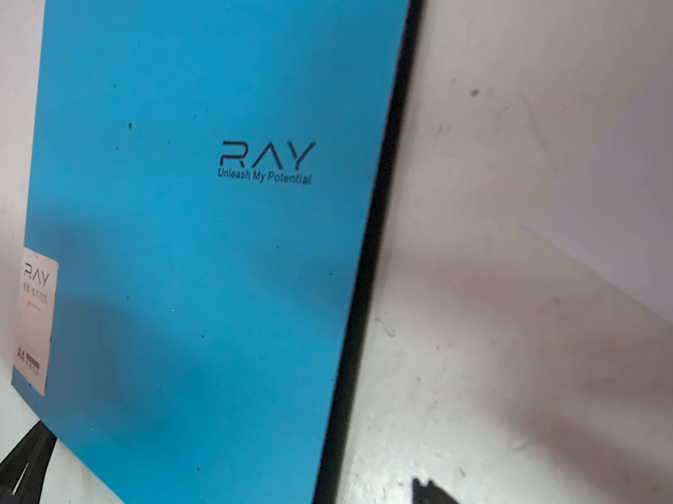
Operator: Of the surface at column 592, row 307 and the surface at column 368, row 166, which lies nearer to the camera?
Robot: That would be the surface at column 592, row 307.
Operator: Kindly provide the distance between the surface at column 368, row 166 and the surface at column 67, row 38. (Unit: mm)
Robot: Approximately 203 mm.
Operator: What's the distance from my viewpoint to the surface at column 582, row 347? (Unit: mm)
Robot: 119 mm or so.
